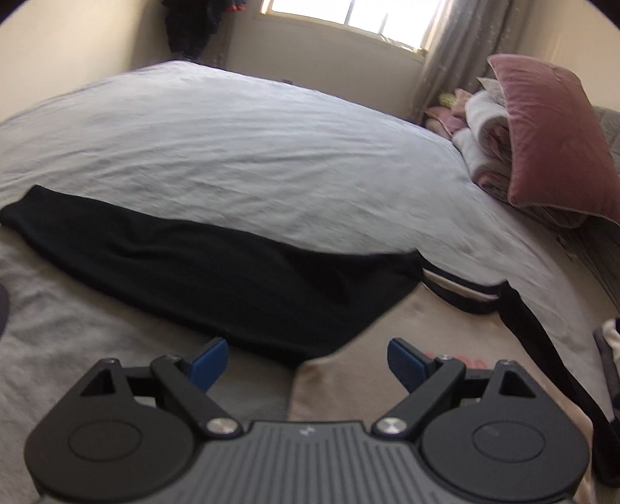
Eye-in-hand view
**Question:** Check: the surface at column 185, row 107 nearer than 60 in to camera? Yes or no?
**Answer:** Yes

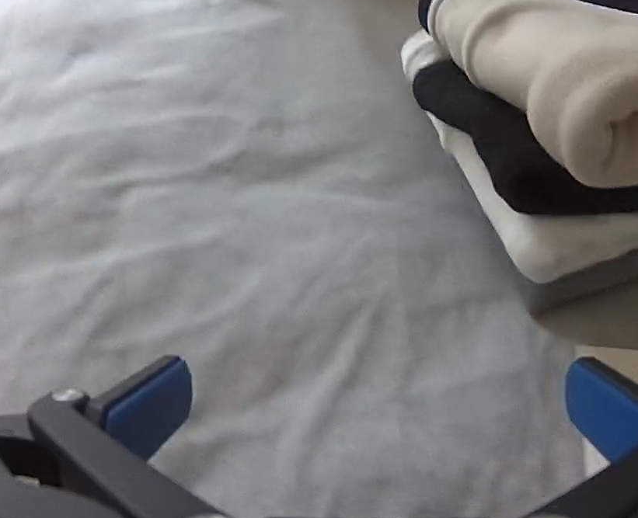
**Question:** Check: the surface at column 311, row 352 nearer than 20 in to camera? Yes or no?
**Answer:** Yes

